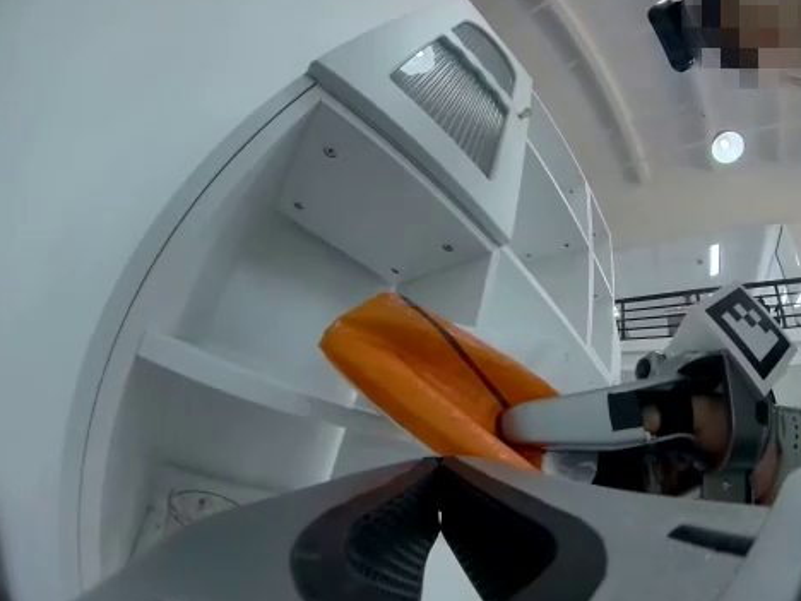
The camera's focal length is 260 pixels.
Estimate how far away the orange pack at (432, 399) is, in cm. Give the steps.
True size ≈ 7.0 cm
Endpoints: (411, 436), (471, 334)
Apparent size = √((471 − 411)² + (436 − 334)²) = 118 px
Distance from the camera = focal length × true size ÷ apparent size = 260 × 7.0 ÷ 118 = 15.4 cm
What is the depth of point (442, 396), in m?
0.14
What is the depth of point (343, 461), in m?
0.38
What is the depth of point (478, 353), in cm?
15.5
